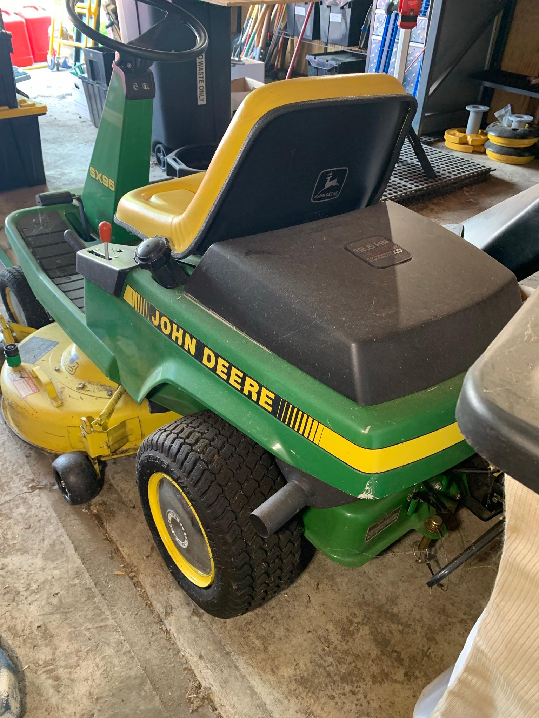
the black seat back cushion actual length	0.53m.
width of the exhaust muffler pipe	0.05m.
the black seat back cushion depth	1.68m.
length of the black engine cover	0.58m.
farther of the black engine cover and the plastic storage bin at (335, 62)	The plastic storage bin.
3D distance between the plastic storage bin at (335, 62) and the exhaust muffler pipe at (281, 507)	3.90m.
